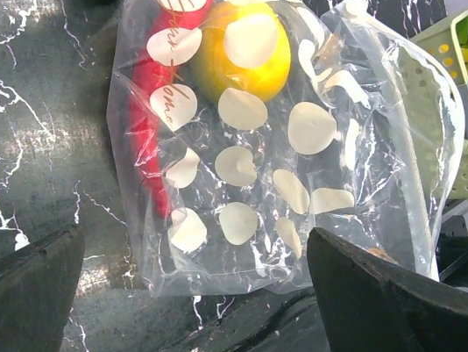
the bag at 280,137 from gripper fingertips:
3.8 in
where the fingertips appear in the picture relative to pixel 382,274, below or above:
Above
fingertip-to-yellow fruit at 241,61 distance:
4.0 in
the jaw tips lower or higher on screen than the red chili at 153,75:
Lower
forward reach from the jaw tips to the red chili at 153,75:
3.6 in
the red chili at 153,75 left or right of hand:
Left
